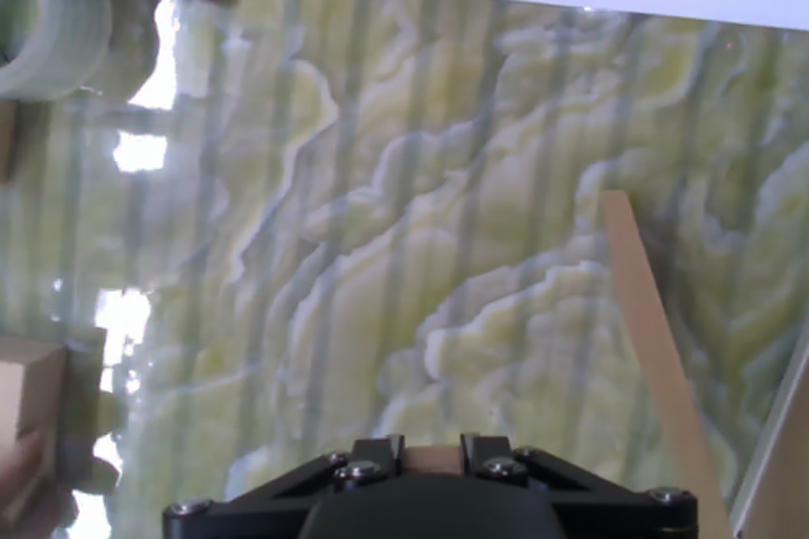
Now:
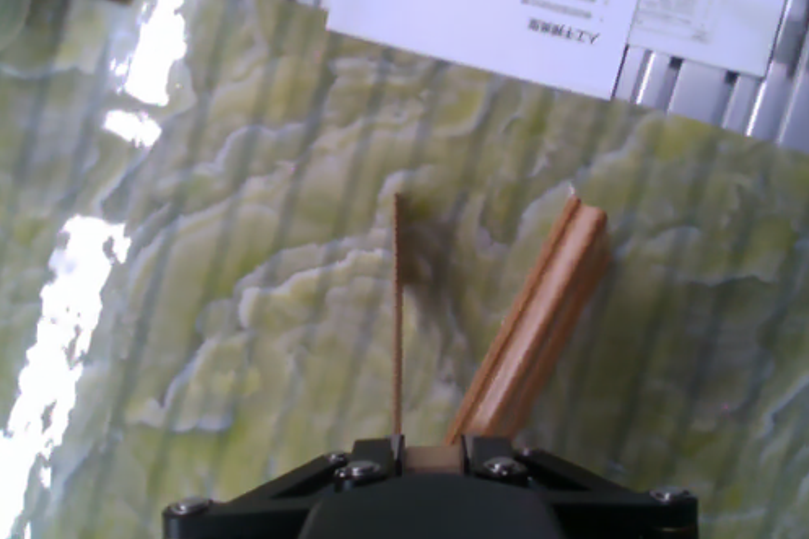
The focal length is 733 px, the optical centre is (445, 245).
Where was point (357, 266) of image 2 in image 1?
[560, 285]
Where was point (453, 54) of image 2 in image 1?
[650, 6]
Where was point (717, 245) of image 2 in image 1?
out of view
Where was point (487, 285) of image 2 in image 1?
[725, 284]
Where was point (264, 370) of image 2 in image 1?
[466, 424]
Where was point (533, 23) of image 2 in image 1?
out of view
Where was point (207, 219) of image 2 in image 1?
[372, 254]
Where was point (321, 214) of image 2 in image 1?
[509, 228]
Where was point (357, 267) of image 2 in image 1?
[560, 287]
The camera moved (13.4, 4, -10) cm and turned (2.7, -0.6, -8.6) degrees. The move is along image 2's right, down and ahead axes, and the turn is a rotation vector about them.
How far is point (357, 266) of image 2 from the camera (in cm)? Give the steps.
In image 1: (560, 285)
Lens distortion: small
With the camera's turn undone = (560, 285) rotated by (-2.7, 0.6, 8.6) degrees = (558, 337)
Shift in x = 558 - 357 = 201 px
Pixels from centre = 558 - 445 = 113 px
Depth = (focal length * move right - pixels from centre * move ahead) / shift = (733 * 13.4 - 113 * (-10)) / 201 = (9822.2 - (-1130)) / 201 = 10952.2 / 201 = 54.5 cm
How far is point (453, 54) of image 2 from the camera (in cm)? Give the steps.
In image 1: (650, 6)
Lens distortion: small
With the camera's turn undone = (650, 6) rotated by (-2.7, 0.6, 8.6) degrees = (686, 76)
Shift in x = 686 - 453 = 233 px
Pixels from centre = 686 - 445 = 241 px
Depth = (focal length * move right - pixels from centre * move ahead) / shift = (733 * 13.4 - 241 * (-10)) / 233 = (9822.2 - (-2410)) / 233 = 12232.2 / 233 = 52.5 cm
